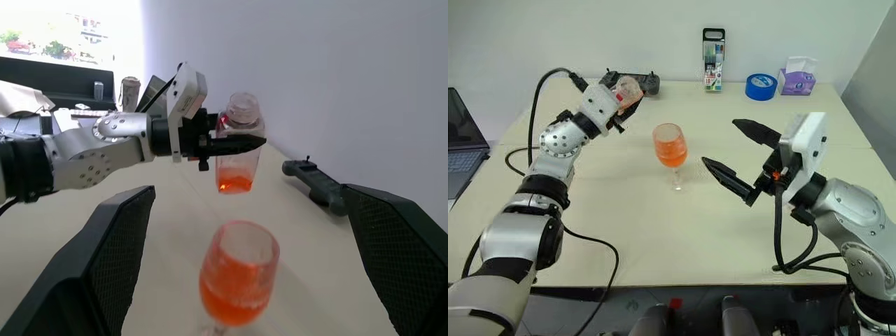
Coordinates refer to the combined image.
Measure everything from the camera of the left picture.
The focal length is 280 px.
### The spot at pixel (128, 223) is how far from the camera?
about 7.7 centimetres

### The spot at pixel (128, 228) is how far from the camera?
about 7.7 centimetres

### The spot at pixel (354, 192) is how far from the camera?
about 9.5 centimetres

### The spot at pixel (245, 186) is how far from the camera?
about 40.1 centimetres

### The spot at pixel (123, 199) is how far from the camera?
about 8.1 centimetres

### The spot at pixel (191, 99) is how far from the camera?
about 30.1 centimetres

